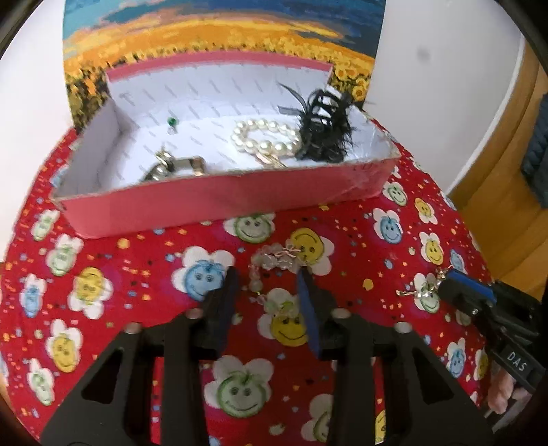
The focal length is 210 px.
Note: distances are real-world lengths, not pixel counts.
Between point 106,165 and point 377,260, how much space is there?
27.7 cm

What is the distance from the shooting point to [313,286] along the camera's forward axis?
0.100m

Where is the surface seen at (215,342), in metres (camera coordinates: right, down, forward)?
(-0.019, 0.046, 0.068)

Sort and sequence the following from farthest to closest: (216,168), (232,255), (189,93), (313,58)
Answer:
(313,58)
(189,93)
(216,168)
(232,255)

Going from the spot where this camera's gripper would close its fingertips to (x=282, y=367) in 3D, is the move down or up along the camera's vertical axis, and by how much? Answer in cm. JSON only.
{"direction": "down", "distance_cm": 5.0}

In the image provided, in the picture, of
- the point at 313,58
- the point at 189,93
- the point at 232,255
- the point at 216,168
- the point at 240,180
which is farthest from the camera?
the point at 313,58

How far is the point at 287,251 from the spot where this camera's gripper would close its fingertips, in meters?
0.025

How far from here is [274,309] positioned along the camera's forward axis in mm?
121

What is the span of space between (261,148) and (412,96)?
1.600 ft

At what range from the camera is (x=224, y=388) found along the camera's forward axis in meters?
0.087

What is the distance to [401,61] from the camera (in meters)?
0.295

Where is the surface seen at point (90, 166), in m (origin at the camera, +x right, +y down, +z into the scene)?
(-0.166, -0.050, 0.142)

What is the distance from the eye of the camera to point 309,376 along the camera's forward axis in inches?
3.79

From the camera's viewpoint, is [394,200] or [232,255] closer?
[232,255]

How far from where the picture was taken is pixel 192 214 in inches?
5.30

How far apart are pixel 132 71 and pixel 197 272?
22.4cm

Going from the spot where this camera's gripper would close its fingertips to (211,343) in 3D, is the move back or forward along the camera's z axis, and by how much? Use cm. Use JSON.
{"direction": "back", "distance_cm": 6.3}

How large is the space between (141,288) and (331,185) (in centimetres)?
15.0

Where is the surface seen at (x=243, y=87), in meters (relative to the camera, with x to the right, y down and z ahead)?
(-0.029, -0.162, 0.221)

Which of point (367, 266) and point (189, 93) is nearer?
point (367, 266)

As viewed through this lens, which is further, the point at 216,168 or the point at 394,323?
the point at 216,168

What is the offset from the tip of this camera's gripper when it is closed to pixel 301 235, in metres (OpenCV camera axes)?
(0.026, -0.023, 0.026)

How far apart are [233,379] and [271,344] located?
0.031 meters

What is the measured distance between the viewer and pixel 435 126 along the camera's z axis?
1.563 feet

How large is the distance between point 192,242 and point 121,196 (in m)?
0.059

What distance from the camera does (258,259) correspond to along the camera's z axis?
14.0cm

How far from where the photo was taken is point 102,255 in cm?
12.1
